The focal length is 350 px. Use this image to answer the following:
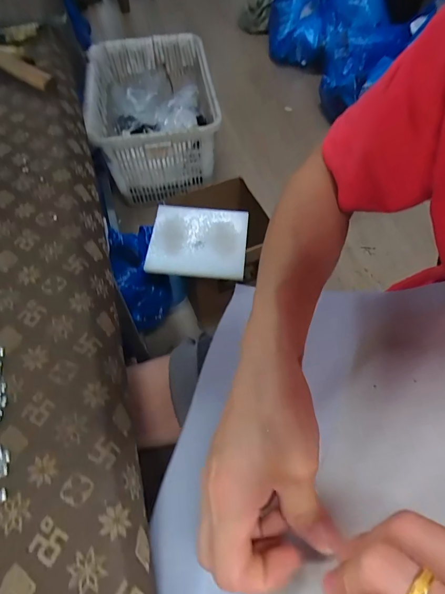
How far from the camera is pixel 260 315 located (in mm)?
260

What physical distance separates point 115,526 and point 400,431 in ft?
0.708

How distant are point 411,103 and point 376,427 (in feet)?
0.782

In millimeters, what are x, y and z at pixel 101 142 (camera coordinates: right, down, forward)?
(-386, -490, 1099)

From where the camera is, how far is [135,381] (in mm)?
426

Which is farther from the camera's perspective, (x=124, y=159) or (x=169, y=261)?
(x=124, y=159)

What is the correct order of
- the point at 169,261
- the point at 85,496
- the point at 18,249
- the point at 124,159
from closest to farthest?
1. the point at 85,496
2. the point at 18,249
3. the point at 169,261
4. the point at 124,159

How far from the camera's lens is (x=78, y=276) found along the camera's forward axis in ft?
1.144

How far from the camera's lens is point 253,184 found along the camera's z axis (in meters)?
1.677

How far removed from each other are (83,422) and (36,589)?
0.105 meters

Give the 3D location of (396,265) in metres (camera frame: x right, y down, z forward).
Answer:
(0.628, -0.113, 1.246)

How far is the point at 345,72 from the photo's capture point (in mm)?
1486

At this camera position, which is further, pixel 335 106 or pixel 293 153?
pixel 293 153

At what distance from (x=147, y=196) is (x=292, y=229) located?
1116 millimetres

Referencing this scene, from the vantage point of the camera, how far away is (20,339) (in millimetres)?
316

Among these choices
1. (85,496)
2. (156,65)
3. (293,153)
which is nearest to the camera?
(85,496)

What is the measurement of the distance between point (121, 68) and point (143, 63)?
108 millimetres

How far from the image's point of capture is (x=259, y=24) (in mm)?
2117

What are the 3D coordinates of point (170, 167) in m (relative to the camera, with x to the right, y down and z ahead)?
(-0.180, -0.451, 1.200)

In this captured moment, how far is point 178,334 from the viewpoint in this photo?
111.6 centimetres

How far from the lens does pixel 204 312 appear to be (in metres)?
1.120

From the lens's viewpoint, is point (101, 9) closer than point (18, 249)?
No

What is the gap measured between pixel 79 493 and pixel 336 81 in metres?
1.793
